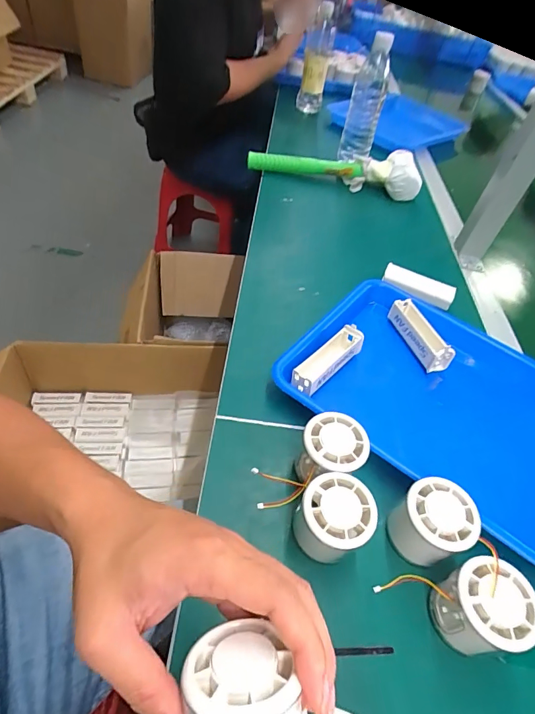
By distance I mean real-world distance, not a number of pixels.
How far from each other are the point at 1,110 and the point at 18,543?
2603 mm

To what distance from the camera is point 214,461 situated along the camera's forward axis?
15.52 inches

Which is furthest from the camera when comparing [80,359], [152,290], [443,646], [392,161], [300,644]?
[152,290]

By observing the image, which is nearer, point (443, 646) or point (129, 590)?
point (129, 590)

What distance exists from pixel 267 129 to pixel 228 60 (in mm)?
171

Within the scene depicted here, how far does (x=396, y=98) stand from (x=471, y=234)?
59.8 cm

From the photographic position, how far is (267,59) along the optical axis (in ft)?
3.02

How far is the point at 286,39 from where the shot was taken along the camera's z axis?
89.0cm

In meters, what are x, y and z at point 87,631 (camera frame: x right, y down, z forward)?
(-0.083, 0.126, 0.187)

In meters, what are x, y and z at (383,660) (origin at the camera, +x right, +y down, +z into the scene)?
(0.086, 0.226, 0.302)

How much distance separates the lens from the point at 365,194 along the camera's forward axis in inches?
29.91

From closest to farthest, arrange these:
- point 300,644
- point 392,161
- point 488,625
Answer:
point 300,644
point 488,625
point 392,161

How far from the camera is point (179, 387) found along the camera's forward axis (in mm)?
954

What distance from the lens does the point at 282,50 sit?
915 mm

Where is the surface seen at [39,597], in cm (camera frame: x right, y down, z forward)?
(-22.8, 24.1, 40.7)

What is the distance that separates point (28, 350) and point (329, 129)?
83.1 cm

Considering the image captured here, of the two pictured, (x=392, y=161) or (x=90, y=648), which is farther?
(x=392, y=161)

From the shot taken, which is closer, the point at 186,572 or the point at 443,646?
the point at 186,572

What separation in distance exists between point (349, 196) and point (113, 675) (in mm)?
761

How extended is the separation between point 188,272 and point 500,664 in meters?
1.04

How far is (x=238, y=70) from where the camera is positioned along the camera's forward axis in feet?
3.17

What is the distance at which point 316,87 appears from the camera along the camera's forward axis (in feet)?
3.07

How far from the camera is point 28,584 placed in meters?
0.41
